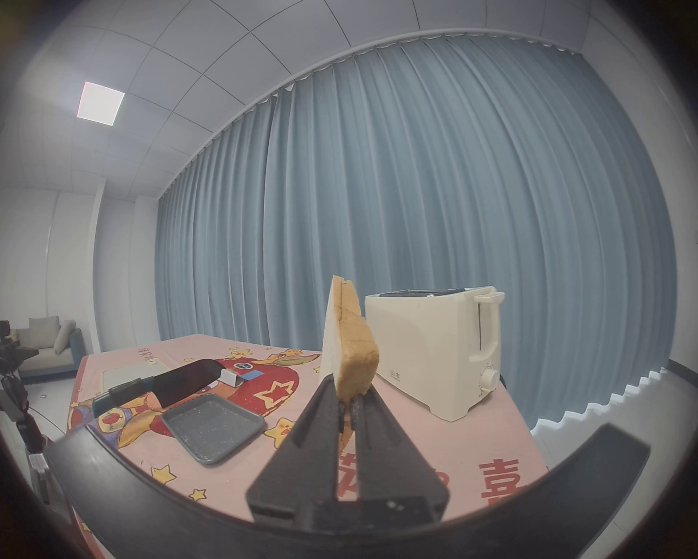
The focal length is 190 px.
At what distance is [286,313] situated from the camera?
1185 mm

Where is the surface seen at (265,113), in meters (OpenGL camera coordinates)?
(-0.785, 1.556, -1.321)

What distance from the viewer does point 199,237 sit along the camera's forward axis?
1635mm

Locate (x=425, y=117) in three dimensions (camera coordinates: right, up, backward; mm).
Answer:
(435, 918, -819)

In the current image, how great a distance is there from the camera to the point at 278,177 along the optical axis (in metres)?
1.20

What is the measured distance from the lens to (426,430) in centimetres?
17.9

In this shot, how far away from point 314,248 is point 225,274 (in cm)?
95.0

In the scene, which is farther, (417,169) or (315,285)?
(315,285)

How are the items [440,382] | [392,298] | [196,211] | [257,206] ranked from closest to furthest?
[440,382], [392,298], [257,206], [196,211]

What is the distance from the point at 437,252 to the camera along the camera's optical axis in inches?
33.10

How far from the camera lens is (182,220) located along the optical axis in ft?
6.09

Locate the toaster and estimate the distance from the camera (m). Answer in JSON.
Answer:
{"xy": [435, 350], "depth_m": 0.210}

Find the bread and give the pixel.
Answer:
[347, 341]

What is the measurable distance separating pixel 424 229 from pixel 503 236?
0.39 meters

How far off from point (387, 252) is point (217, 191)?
1.74m

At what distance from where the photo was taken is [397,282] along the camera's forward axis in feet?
2.98

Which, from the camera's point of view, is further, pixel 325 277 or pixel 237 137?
pixel 237 137

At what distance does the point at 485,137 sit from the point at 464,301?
1083 mm

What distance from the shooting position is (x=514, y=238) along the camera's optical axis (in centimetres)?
69.9
